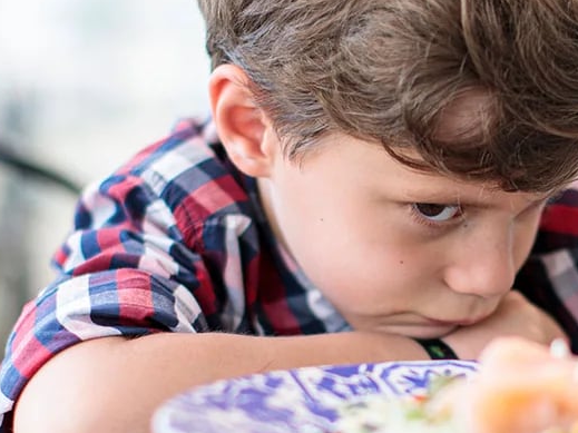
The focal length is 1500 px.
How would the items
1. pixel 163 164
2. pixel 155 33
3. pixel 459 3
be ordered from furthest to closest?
pixel 155 33, pixel 163 164, pixel 459 3

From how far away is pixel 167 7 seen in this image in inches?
173

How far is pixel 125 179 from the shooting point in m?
1.10

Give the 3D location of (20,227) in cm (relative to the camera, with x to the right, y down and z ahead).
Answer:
(-66, 3, 380)

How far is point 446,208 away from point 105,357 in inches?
8.8

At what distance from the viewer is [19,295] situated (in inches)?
139

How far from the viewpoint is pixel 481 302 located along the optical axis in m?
0.97

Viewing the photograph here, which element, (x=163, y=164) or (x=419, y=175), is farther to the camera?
(x=163, y=164)

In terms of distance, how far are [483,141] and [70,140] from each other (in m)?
3.40

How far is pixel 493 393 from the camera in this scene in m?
0.56

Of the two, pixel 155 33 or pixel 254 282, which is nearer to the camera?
pixel 254 282

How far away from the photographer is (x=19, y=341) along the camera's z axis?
0.92 meters

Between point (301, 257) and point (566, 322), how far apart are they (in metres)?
0.26

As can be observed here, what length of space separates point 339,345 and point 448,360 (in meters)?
0.10

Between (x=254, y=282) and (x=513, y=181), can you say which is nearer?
(x=513, y=181)

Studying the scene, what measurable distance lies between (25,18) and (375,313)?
129 inches

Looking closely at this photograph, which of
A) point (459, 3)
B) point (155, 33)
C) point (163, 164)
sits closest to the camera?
point (459, 3)

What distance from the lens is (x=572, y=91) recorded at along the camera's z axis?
0.89 meters

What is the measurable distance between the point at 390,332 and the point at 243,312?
14 cm

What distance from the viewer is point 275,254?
1118 millimetres

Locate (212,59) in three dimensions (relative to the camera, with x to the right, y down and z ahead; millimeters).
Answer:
(-54, -111, 1072)

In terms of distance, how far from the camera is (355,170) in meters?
0.93

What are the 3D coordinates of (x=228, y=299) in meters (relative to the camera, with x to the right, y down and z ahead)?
(-0.04, 0.06, 1.09)
